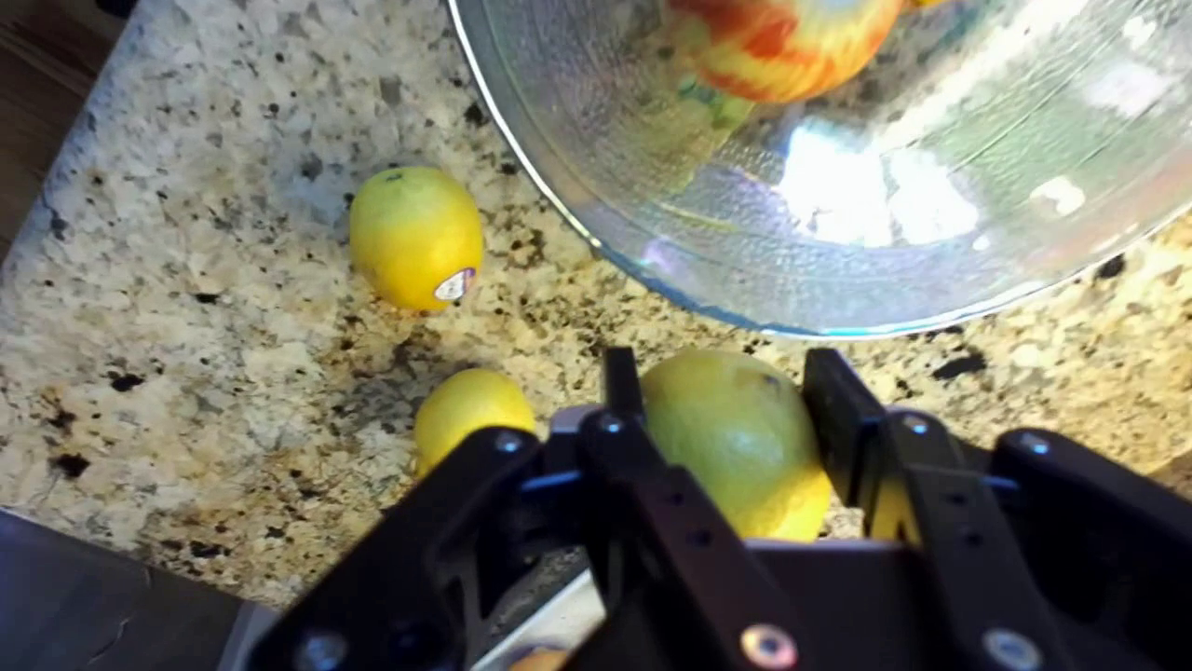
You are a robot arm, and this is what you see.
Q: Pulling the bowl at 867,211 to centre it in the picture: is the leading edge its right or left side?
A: left
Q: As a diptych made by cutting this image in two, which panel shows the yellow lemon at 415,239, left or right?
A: left
